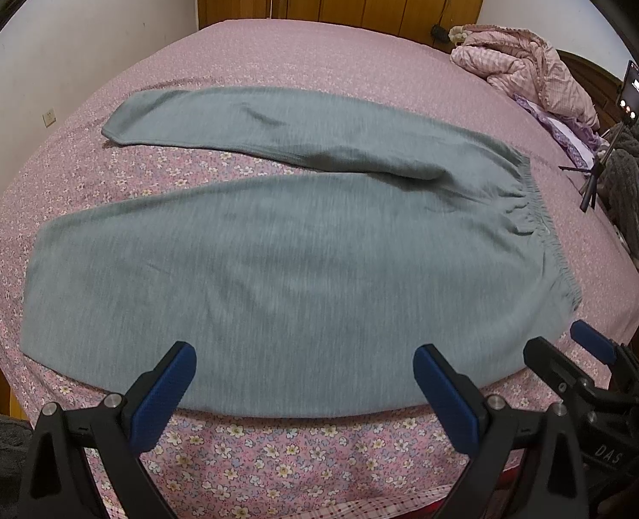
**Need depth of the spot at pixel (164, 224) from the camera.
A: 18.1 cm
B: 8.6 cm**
A

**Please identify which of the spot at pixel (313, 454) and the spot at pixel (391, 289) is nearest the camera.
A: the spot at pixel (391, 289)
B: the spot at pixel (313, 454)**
B

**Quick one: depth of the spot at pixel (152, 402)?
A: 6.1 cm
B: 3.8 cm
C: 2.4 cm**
A

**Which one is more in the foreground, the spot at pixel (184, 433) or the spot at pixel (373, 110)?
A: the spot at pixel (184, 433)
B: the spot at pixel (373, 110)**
A

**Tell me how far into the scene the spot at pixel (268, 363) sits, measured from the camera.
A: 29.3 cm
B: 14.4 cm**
B

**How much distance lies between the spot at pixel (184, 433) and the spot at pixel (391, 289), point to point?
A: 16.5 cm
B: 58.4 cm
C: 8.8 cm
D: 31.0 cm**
A

